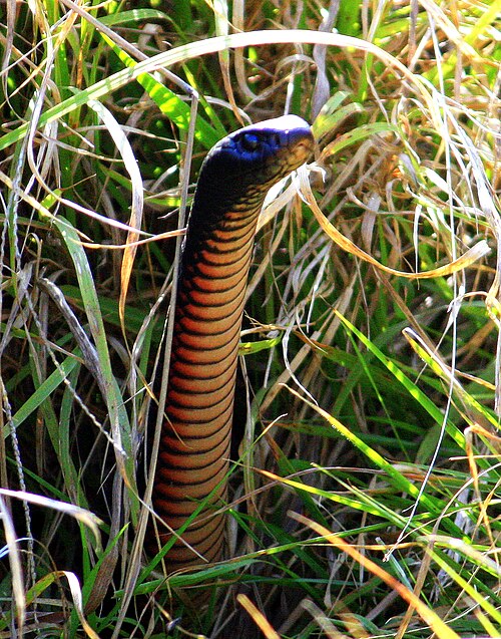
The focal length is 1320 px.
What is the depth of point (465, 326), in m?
0.70
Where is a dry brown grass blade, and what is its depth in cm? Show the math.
Location: (374, 262)
Endpoints: (302, 192), (460, 270)
Apparent size = sqrt((460 - 302)**2 + (270 - 192)**2) = 176 px
Physical size ~ 7.0 cm
Distance = focal length * physical size / apparent size = 1320 * 7.0 / 176 = 52.5 cm
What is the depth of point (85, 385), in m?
0.65
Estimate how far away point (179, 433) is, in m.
0.58
